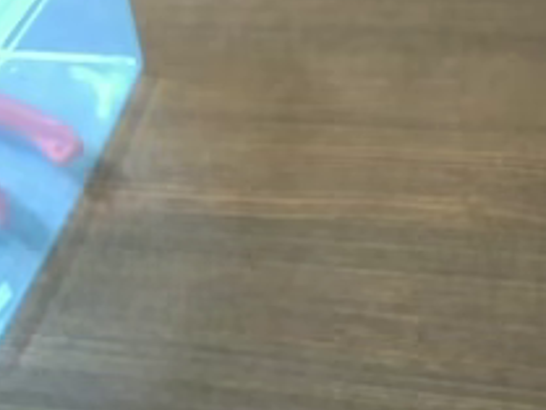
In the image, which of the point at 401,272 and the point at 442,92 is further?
the point at 442,92

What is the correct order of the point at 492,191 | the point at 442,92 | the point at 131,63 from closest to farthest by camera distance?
the point at 492,191 < the point at 442,92 < the point at 131,63

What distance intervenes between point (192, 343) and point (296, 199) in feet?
0.226

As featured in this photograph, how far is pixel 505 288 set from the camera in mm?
289

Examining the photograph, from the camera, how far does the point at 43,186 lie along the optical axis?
32.3 cm

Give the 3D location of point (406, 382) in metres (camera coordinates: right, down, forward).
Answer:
(0.043, 0.056, 0.273)

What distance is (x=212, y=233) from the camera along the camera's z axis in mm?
327

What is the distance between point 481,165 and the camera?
0.328m

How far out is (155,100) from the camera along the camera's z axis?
1.254 feet

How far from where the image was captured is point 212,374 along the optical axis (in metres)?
0.288

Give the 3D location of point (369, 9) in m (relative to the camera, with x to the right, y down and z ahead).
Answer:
(0.048, -0.095, 0.404)

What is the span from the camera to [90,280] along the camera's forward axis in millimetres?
322

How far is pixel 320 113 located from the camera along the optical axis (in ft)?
1.185

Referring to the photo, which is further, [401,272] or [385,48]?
[385,48]

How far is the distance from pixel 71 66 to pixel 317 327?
135 millimetres

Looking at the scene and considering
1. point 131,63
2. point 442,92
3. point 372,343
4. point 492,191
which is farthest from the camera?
point 131,63

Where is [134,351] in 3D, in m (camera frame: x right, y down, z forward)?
(-0.044, 0.048, 0.299)

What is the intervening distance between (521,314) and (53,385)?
155mm

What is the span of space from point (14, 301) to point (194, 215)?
2.71 inches

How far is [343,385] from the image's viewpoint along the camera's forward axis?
10.87 inches

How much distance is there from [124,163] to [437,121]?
129 mm

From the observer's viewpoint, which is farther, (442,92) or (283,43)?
(283,43)

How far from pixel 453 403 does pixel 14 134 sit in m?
0.168
